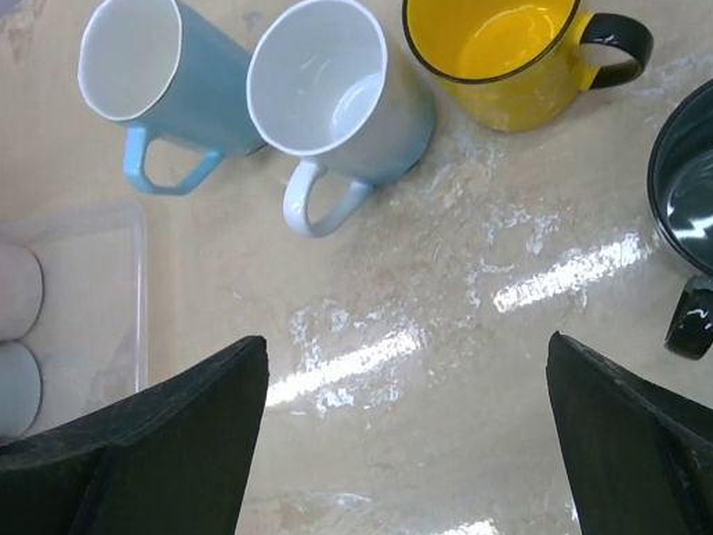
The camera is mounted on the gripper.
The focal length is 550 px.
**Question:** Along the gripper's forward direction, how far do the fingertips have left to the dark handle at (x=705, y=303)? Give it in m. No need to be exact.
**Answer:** Something like 0.05 metres.

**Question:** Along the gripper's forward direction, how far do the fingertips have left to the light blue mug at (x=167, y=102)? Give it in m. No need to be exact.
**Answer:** Something like 0.19 metres.

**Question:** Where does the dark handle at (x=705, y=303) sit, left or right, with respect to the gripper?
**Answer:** My answer: right.

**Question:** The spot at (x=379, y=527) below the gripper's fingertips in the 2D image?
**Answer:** Yes.

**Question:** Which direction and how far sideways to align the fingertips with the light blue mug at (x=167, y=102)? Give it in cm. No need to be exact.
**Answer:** About 13 centimetres left.

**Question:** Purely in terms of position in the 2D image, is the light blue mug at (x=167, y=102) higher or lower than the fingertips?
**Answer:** In the 2D image, the light blue mug at (x=167, y=102) appears higher than the fingertips.

